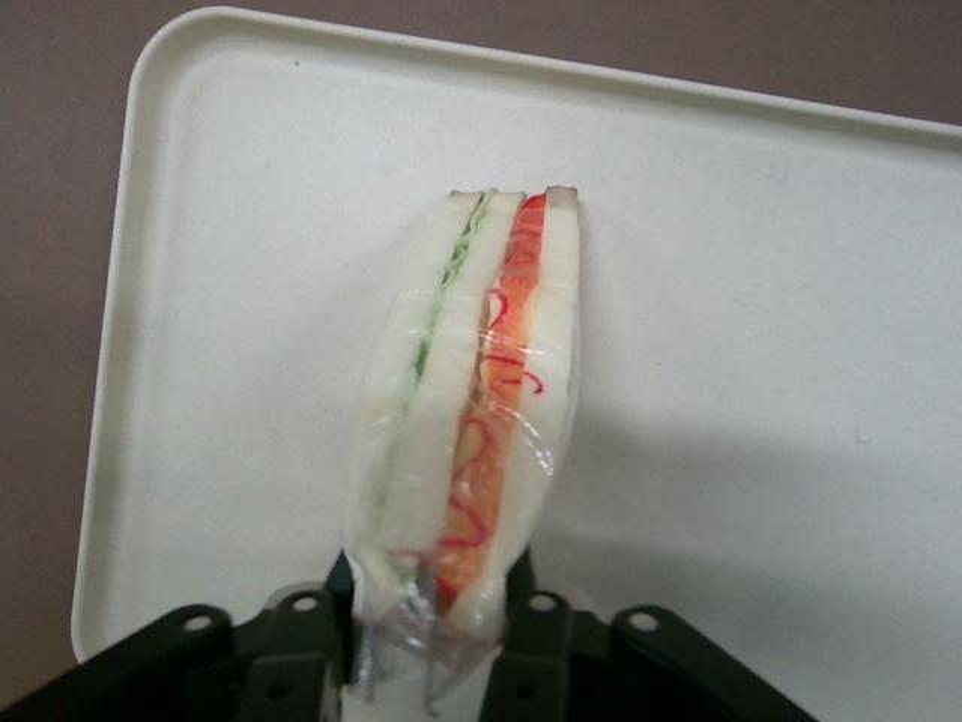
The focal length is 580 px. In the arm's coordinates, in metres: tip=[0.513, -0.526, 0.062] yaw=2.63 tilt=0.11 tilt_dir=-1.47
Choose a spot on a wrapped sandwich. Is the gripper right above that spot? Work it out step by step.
Wrapped sandwich: pixel (469, 397)
Going straight down, the gripper lands at: (441, 555)
Error right in the image: about 0.011 m
Error up in the image: about 0.048 m
Image right, in the arm's axes = (cos(yaw), sin(yaw)) = (cos(2.63), sin(2.63)) = (-0.872, 0.490)
Image up, in the arm's axes = (-sin(yaw), cos(yaw)) = (-0.490, -0.872)
Move = error right * image right + error up * image up = 0.011 * (-0.872, 0.490) + 0.048 * (-0.490, -0.872) = (-0.033, -0.036) m
Goal = tip + move = (0.513, -0.526) + (-0.033, -0.036) = (0.480, -0.562) m
Distance to move = sqrt((-0.033)^2 + (-0.036)^2) = 0.049 m
Lined up (within 0.02 m)? 0.049 >= 0.02, so no
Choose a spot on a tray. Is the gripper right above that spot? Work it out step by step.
Tray: pixel (752, 301)
Going straight down, the gripper lands at: (441, 555)
Error right in the image: about 0.105 m
Error up in the image: about 0.073 m
Image right, in the arm's axes = (cos(yaw), sin(yaw)) = (cos(2.63), sin(2.63)) = (-0.872, 0.490)
Image up, in the arm's axes = (-sin(yaw), cos(yaw)) = (-0.490, -0.872)
Move = error right * image right + error up * image up = 0.105 * (-0.872, 0.490) + 0.073 * (-0.490, -0.872) = (-0.127, -0.012) m
Goal = tip + move = (0.513, -0.526) + (-0.127, -0.012) = (0.386, -0.538) m
Distance to move = sqrt((-0.127)^2 + (-0.012)^2) = 0.128 m
Lined up (within 0.02 m)? 0.128 >= 0.02, so no
